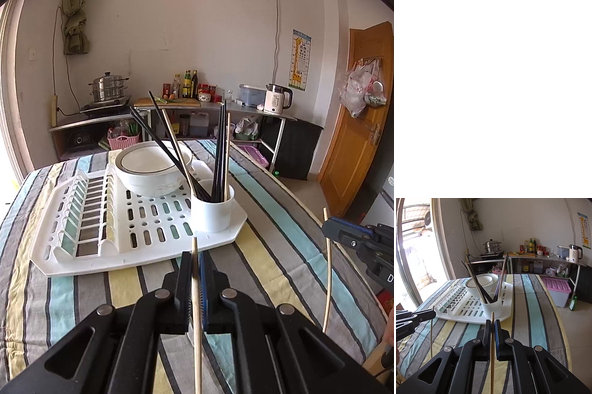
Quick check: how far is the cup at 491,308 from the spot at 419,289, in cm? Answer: 387.9 centimetres
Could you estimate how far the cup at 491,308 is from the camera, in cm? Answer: 27.8 centimetres
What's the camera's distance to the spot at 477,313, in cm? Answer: 33.7 centimetres
